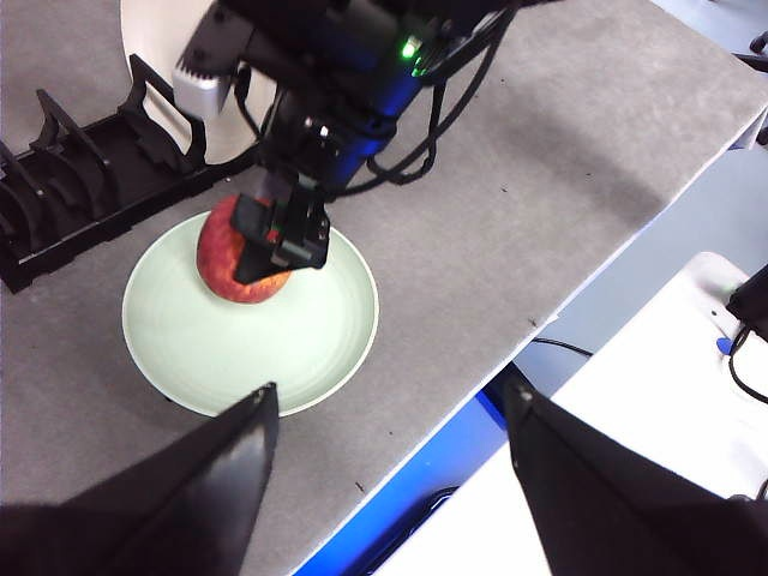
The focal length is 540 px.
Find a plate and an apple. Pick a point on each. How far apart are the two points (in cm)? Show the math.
Plate: pixel (313, 347), depth ≈ 45.0 cm
Apple: pixel (229, 258), depth ≈ 40.8 cm
Offset in the image plane ≈ 9.1 cm
Depth offset = 45.0 − 40.8 = 4.2 cm
Straight-line distance = √(offset in the image plane² + depth offset²) = √(9.1² + 4.2²) = 10.0 cm
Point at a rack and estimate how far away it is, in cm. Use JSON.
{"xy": [84, 179], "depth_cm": 47.3}
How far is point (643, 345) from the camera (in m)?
0.524
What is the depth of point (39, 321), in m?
0.430
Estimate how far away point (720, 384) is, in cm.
51.4
